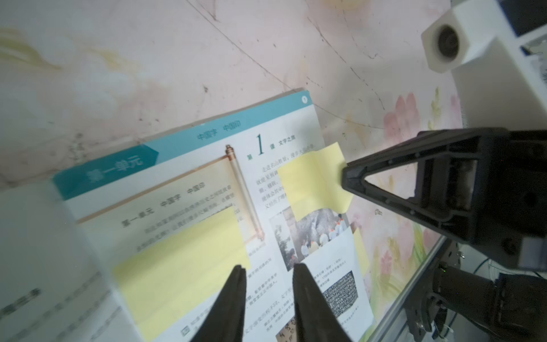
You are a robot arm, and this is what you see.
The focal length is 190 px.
<question>How should the gripper move sideways to get away from the booklet: to the left or to the right?</question>
<answer>right</answer>
<question>What's the horizontal direction, as seen in this image, that the pale yellow sticky note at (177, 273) should be moved to line up with the gripper?</question>
<answer>right</answer>
<question>fingertips past the booklet after moving the gripper 0.63 inches forward? (Y/N)</question>
<answer>N</answer>
<question>The pale yellow sticky note is the goal: which vertical direction on screen gets the booklet there?</question>
<answer>down</answer>
